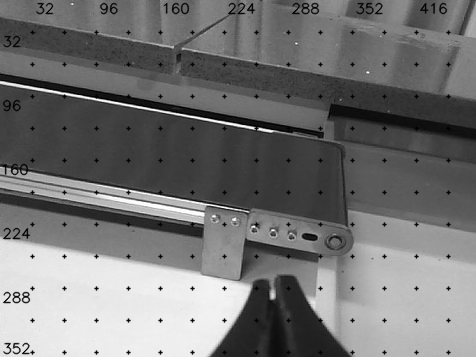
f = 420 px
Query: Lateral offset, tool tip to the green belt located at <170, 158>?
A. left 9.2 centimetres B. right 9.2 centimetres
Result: A
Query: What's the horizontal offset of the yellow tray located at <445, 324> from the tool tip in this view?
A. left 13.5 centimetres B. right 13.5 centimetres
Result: B
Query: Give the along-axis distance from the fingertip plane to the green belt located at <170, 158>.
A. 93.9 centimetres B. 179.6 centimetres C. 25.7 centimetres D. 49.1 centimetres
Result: C
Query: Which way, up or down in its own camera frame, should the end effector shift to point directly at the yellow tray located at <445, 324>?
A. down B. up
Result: A
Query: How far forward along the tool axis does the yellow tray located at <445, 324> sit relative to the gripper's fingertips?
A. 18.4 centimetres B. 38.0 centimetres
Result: A
